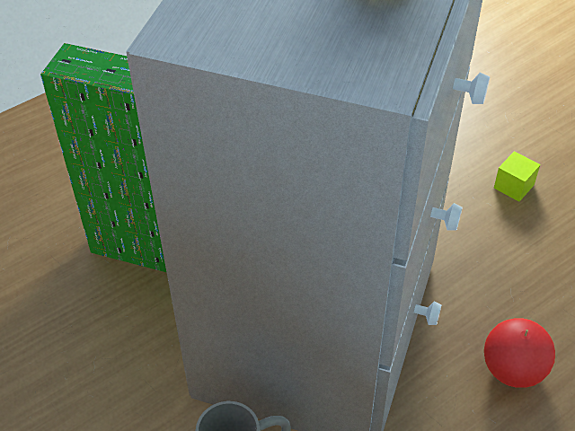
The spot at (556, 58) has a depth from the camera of 1.44 meters.
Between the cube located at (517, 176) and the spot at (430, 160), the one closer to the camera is the spot at (430, 160).
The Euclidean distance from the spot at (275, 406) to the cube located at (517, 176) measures 0.48 meters.
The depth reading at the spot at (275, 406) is 0.99 meters.
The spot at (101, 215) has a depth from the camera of 1.12 meters.
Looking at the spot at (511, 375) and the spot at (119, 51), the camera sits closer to the spot at (511, 375).
